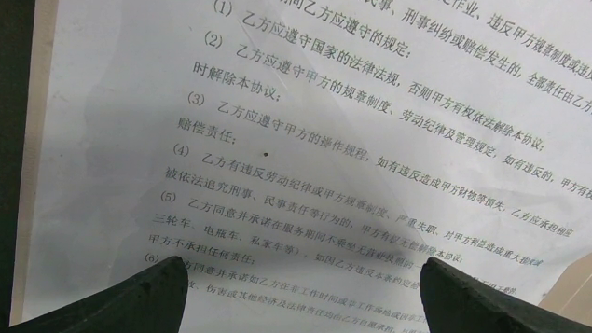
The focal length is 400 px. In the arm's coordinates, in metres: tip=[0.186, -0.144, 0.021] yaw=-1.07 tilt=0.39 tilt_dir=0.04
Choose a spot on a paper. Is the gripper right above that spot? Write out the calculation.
Paper: at (306, 138)
Spot straight below the gripper: (299, 255)
Gap right in the image: about 0.003 m
Gap up in the image: about 0.047 m
Image right, in the arm's axes = (cos(yaw), sin(yaw)) = (cos(-1.07), sin(-1.07)) = (0.480, -0.877)
Image up, in the arm's axes = (-sin(yaw), cos(yaw)) = (0.877, 0.480)
Move = gap right * image right + gap up * image up = 0.003 * (0.480, -0.877) + 0.047 * (0.877, 0.480) = (0.043, 0.020) m
Goal = tip + move = (0.186, -0.144) + (0.043, 0.020) = (0.229, -0.124) m
Distance to move = sqrt(0.043^2 + 0.020^2) = 0.047 m
Lined up (within 0.02 m)? 0.047 >= 0.02, so no
